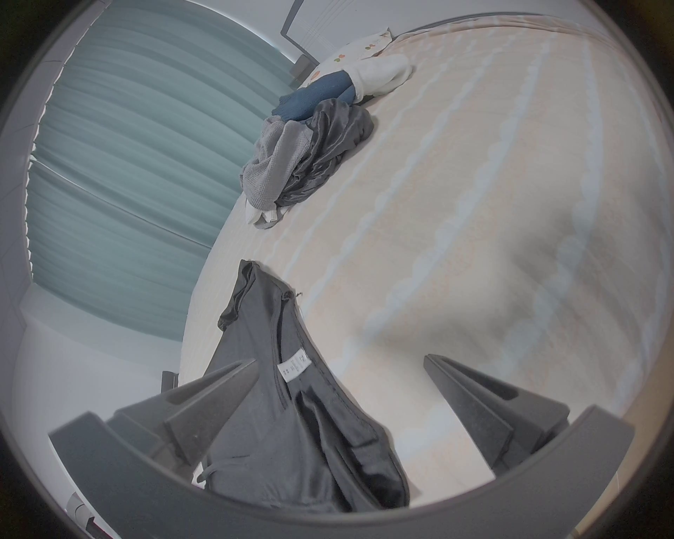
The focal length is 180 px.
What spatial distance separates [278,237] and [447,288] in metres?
0.287

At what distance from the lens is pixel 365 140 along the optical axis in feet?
0.781

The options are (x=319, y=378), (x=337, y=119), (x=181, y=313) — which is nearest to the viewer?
(x=319, y=378)

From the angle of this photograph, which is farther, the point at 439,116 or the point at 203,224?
the point at 203,224

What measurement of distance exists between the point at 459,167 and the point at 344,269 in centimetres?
13.9

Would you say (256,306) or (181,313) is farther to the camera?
(181,313)

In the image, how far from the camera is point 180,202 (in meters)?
1.157

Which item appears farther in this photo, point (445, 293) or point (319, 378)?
point (319, 378)

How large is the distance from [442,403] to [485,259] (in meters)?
0.090

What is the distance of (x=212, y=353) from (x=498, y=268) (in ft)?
1.921

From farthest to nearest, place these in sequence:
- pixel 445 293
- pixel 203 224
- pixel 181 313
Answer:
1. pixel 181 313
2. pixel 203 224
3. pixel 445 293

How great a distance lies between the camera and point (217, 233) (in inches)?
57.57

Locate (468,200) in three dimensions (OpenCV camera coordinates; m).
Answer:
(0.098, -0.051, 0.112)

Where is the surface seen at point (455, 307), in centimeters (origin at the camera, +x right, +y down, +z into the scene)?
(7.3, 2.3, 9.8)

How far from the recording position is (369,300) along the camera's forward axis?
0.145 m

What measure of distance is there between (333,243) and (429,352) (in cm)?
14.4

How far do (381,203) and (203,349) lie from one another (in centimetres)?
68.7

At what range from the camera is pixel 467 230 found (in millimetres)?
107

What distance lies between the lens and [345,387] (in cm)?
12.9

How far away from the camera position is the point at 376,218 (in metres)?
0.170

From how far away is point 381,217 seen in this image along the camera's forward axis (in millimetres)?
167

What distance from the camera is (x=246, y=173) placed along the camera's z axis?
274 millimetres

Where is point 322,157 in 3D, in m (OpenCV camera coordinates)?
(-0.020, -0.166, 0.243)
